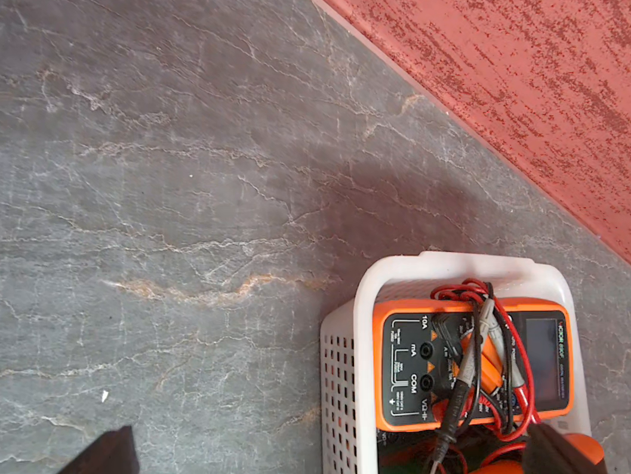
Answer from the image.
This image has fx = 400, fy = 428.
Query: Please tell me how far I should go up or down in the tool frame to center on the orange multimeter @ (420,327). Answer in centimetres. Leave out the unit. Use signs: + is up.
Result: -9.0
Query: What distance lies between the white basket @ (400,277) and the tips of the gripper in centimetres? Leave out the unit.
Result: 18.3
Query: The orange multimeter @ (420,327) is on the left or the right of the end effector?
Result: right
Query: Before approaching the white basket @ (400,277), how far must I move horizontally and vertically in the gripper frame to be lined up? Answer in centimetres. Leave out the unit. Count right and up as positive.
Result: (4.9, -6.7)
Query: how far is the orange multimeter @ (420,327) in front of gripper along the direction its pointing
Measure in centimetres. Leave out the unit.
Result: 14.2
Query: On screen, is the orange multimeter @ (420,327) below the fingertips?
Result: no
